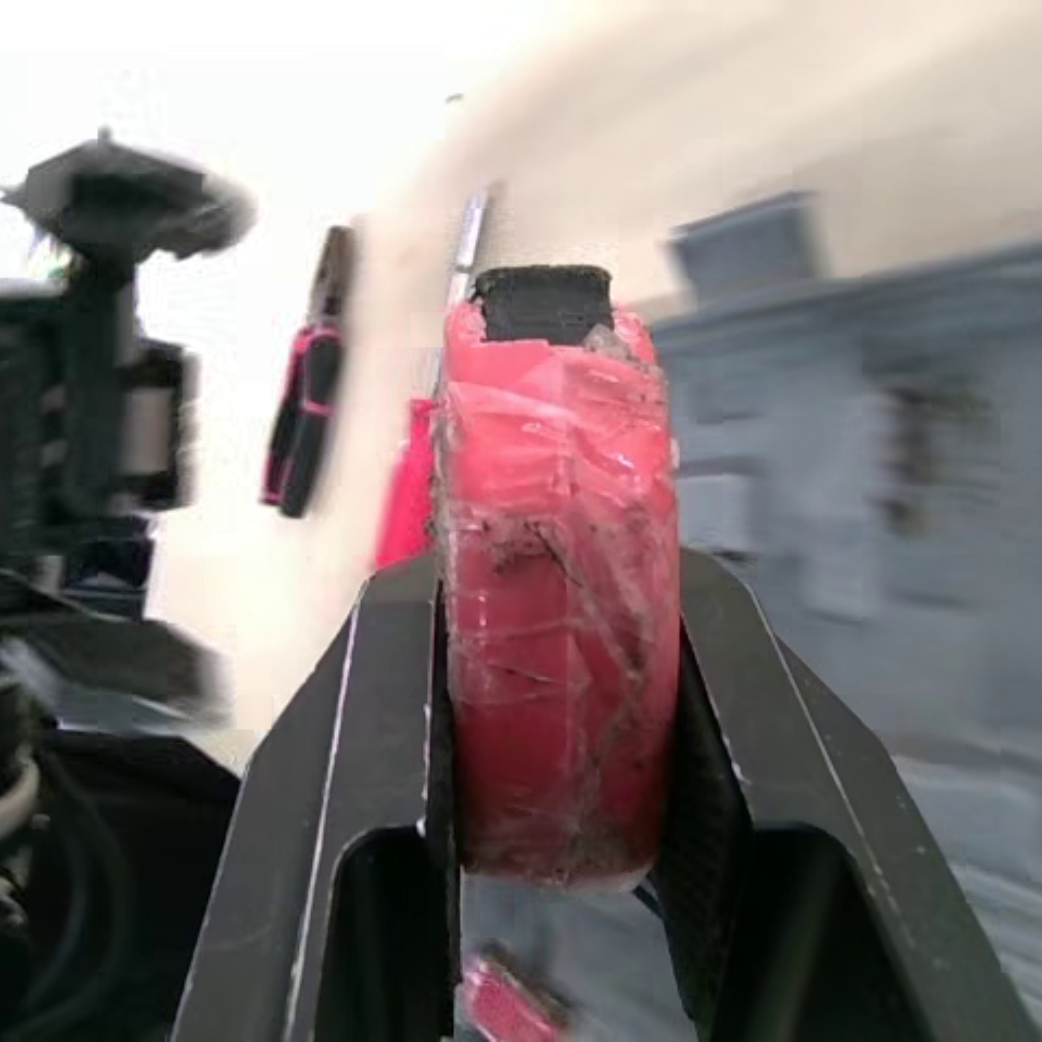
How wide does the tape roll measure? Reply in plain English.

0.018 m, roughly.

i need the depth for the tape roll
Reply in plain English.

About 0.062 m from the camera.

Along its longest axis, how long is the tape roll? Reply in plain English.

It measures roughly 0.054 m.

